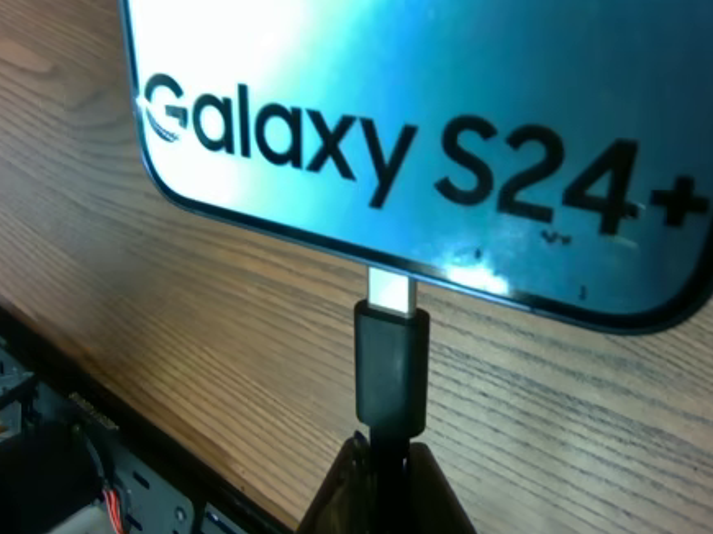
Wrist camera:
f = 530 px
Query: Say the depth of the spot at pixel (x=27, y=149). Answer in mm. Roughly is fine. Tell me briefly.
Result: Roughly 375mm.
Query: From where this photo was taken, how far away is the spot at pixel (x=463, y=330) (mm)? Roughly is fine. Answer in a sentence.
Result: The camera is 238mm from the spot at pixel (x=463, y=330).
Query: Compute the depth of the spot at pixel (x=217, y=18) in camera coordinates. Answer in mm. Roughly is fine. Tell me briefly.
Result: Approximately 65mm.
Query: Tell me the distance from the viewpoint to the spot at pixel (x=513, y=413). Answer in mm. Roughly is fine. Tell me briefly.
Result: 235mm, roughly.
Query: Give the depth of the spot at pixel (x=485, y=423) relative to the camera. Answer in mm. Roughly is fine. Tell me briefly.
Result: Approximately 244mm.
